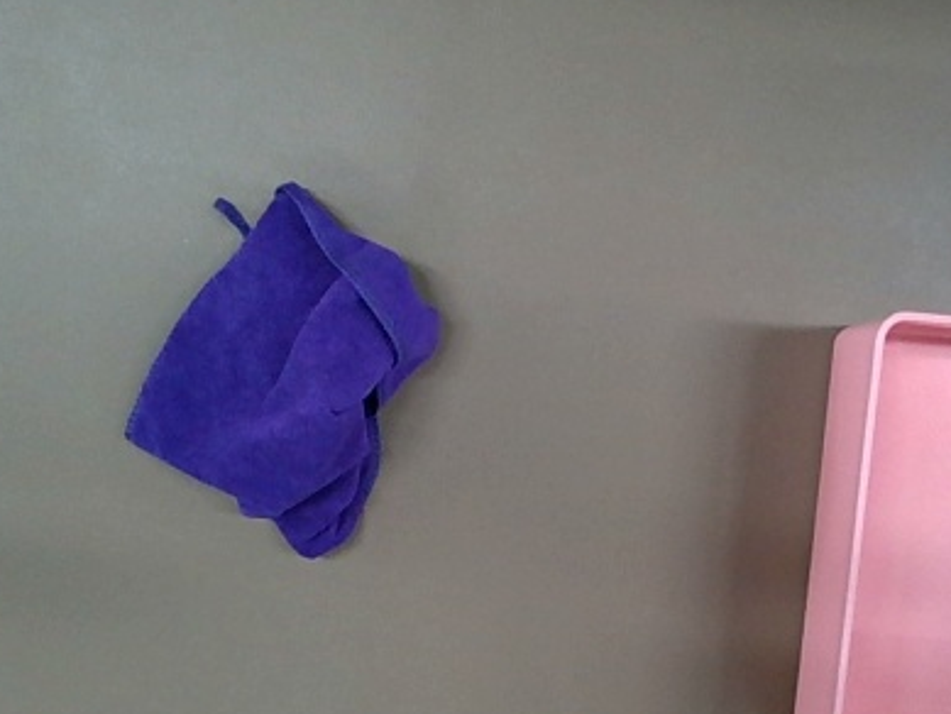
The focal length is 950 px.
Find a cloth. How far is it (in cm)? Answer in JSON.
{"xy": [277, 370], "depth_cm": 52.5}
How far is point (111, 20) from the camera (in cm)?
51.9
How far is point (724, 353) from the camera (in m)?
0.564
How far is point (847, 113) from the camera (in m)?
0.547
